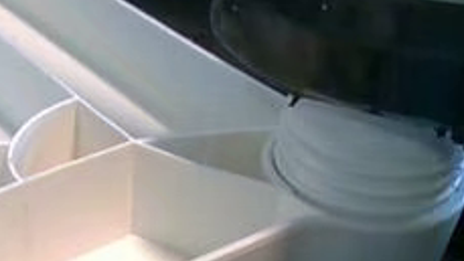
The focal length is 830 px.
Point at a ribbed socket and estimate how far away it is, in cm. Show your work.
Location: (363, 199)
Endpoints: (356, 218), (379, 116)
Span in the image = √((379 − 356)² + (218 − 116)²) = 105 px
True span ≈ 2.3 cm
Distance from the camera = focal length × true span ÷ span in the image = 830 × 2.3 ÷ 105 = 18.2 cm
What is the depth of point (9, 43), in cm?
25.5
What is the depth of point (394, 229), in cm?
18.7
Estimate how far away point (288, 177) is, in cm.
19.6
